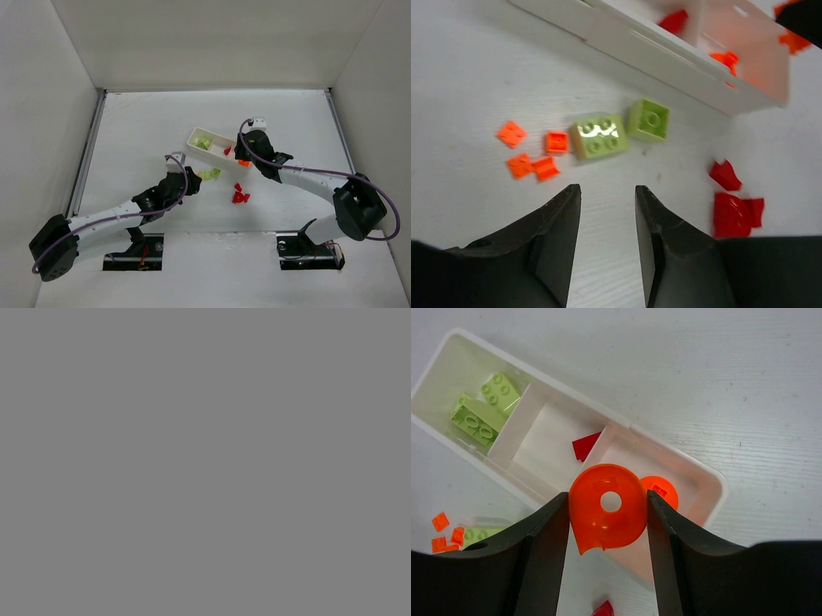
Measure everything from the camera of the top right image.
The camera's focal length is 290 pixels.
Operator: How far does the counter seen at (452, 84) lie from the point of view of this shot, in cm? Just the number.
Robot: 21.0
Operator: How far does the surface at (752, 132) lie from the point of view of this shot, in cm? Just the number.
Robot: 33.9
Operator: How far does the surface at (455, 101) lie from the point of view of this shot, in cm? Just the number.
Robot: 20.8
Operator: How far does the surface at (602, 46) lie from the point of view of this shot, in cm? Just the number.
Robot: 26.0
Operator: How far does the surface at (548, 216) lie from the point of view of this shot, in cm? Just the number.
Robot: 9.9
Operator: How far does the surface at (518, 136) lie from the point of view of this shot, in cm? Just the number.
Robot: 22.1
